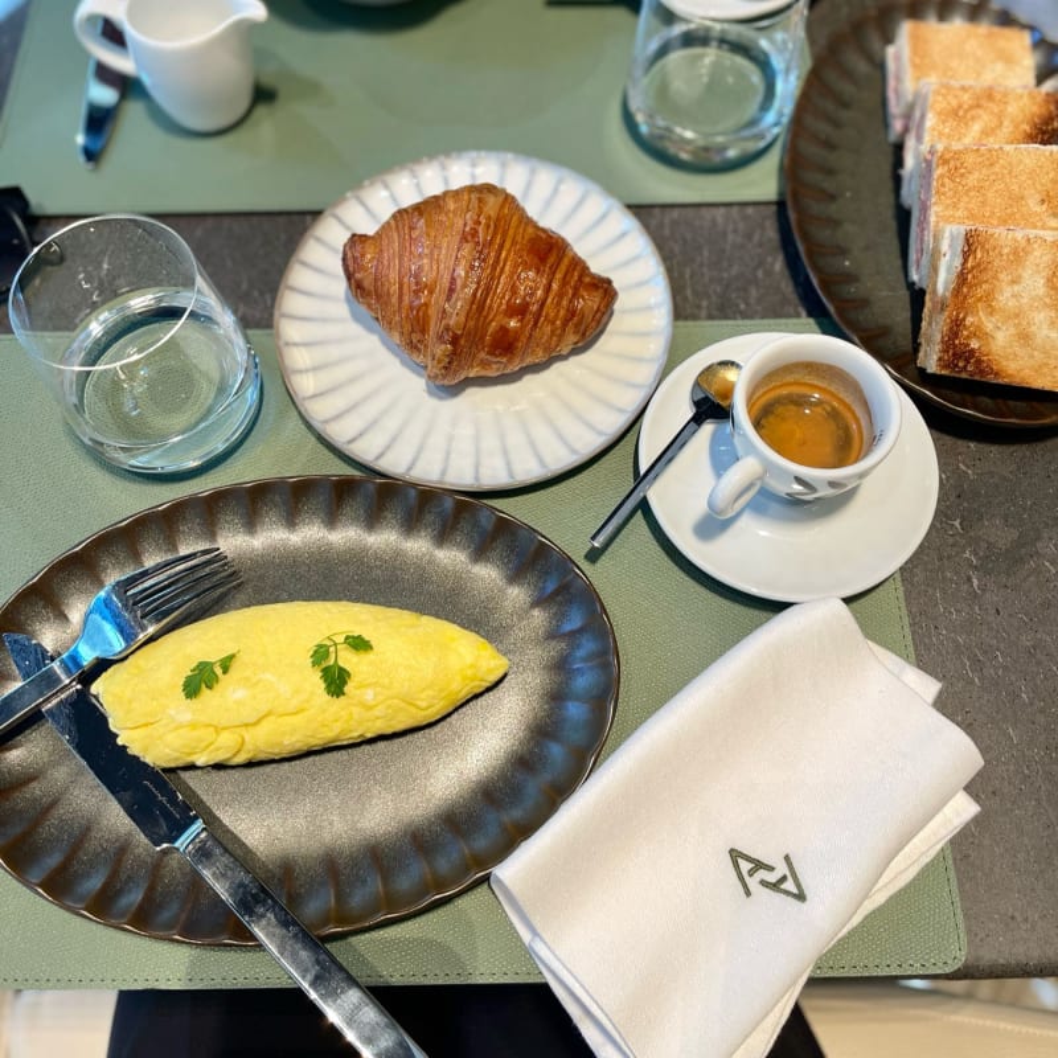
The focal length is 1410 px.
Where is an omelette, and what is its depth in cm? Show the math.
Pixel: (292, 681)
Edges: (106, 705), (499, 653)
Apparent size = √((499 − 106)² + (705 − 653)²) = 396 px
True size ≈ 15.1 cm
Depth = focal length × true size ÷ apparent size = 1410 × 15.1 ÷ 396 = 53.8 cm
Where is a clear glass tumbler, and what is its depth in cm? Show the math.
Pixel: (136, 344)
Edges: (52, 236), (218, 455)
Apparent size = √((218 − 52)² + (455 − 236)²) = 275 px
True size ≈ 11.8 cm
Depth = focal length × true size ÷ apparent size = 1410 × 11.8 ÷ 275 = 60.5 cm
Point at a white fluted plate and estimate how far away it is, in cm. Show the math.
Pixel: (474, 409)
Edges: (279, 361), (668, 318)
Apparent size = √((668 − 279)² + (361 − 318)²) = 391 px
True size ≈ 16.9 cm
Depth = focal length × true size ÷ apparent size = 1410 × 16.9 ÷ 391 = 60.9 cm
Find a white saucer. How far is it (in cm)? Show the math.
Pixel: (780, 524)
Edges: (638, 452), (915, 548)
Apparent size = √((915 − 638)² + (548 − 452)²) = 293 px
True size ≈ 11.9 cm
Depth = focal length × true size ÷ apparent size = 1410 × 11.9 ÷ 293 = 57.3 cm
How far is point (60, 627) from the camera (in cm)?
55.5
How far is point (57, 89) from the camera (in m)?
0.699
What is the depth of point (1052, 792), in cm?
55.5
